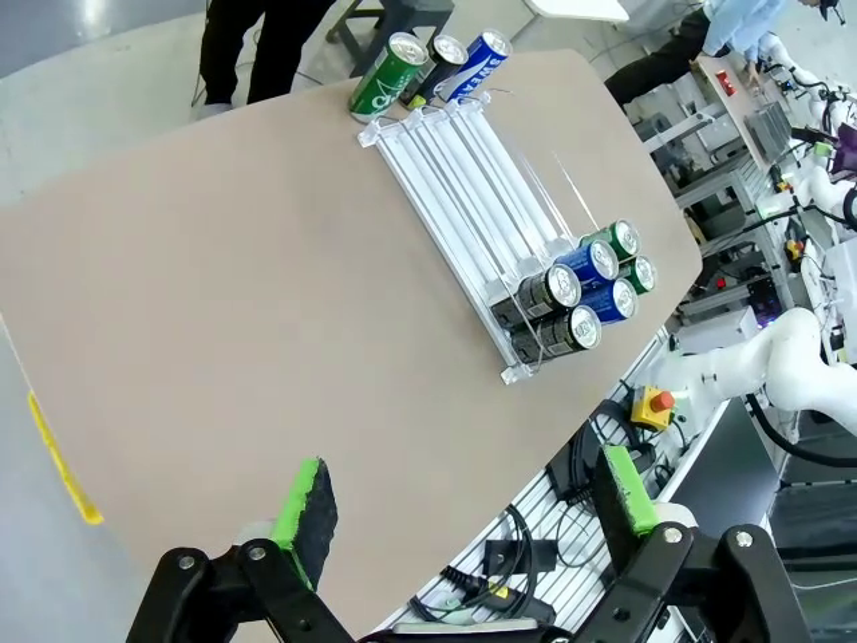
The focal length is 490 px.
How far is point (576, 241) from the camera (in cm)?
71.2
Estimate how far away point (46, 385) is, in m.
0.356
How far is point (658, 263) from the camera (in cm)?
90.0
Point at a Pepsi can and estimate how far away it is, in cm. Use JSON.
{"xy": [593, 261], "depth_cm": 56.1}
